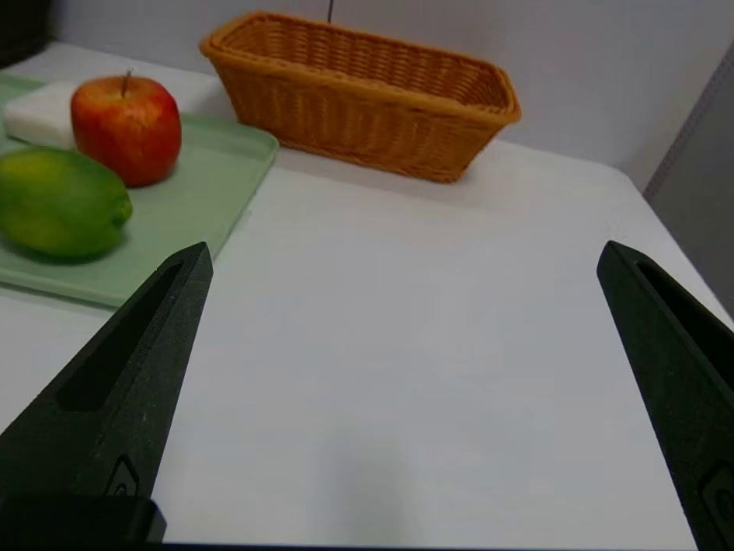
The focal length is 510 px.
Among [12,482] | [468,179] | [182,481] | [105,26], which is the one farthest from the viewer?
[105,26]

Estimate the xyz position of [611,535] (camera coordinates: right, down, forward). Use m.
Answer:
(0.116, 0.123, 0.237)

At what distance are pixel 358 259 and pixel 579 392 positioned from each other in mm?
173

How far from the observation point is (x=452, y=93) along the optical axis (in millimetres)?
575

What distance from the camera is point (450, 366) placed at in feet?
1.001

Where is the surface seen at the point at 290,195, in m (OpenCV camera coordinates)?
(-0.064, -0.068, 0.426)

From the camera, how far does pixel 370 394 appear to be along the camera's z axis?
10.84 inches

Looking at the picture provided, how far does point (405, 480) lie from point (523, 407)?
0.091 m

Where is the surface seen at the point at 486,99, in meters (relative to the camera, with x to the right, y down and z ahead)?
(0.127, -0.188, 0.539)

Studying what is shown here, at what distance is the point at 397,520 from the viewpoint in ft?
0.734

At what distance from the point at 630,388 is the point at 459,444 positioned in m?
0.135

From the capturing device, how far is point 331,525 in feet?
0.709

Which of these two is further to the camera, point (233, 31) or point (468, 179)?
point (468, 179)

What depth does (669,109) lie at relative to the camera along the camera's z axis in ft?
1.932

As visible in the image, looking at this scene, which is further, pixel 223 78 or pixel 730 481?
pixel 223 78

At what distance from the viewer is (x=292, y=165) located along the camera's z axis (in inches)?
18.55

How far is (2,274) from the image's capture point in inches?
11.03

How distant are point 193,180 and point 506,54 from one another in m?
0.381

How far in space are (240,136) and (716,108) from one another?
0.647 metres

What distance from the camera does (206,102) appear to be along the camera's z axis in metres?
0.553

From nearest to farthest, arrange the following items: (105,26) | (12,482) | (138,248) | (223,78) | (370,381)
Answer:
(12,482)
(370,381)
(138,248)
(223,78)
(105,26)

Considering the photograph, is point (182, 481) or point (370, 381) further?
point (370, 381)

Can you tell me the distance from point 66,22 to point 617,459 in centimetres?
72.6
